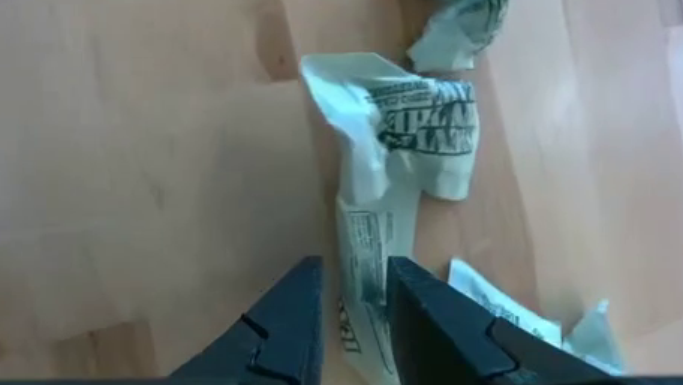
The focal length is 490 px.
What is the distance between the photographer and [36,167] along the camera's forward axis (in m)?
0.090

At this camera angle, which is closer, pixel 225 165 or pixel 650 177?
pixel 225 165

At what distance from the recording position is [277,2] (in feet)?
0.363

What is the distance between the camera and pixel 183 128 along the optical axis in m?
0.101

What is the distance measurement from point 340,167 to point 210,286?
0.131 ft

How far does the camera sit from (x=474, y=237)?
0.130 m

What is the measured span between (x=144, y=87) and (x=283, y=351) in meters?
0.063

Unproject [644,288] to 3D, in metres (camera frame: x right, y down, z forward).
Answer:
(0.095, 0.030, 0.156)

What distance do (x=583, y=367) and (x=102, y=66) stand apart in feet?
0.317

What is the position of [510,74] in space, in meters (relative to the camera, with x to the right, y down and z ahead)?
(0.046, -0.033, 0.138)

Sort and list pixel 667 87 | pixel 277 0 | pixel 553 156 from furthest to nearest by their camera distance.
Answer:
pixel 667 87 > pixel 553 156 > pixel 277 0

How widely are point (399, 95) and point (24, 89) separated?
77 millimetres

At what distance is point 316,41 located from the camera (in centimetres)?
11.4

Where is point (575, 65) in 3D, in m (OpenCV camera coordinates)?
(0.069, -0.038, 0.148)

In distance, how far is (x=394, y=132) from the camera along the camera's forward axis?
11.6cm

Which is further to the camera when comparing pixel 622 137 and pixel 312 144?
pixel 622 137

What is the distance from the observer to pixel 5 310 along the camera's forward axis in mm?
86

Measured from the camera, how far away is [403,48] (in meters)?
0.124

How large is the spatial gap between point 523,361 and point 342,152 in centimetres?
6.3

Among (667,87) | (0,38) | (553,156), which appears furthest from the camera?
(667,87)

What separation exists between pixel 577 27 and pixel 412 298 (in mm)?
110

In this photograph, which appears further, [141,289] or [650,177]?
[650,177]

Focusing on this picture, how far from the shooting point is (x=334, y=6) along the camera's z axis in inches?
4.58
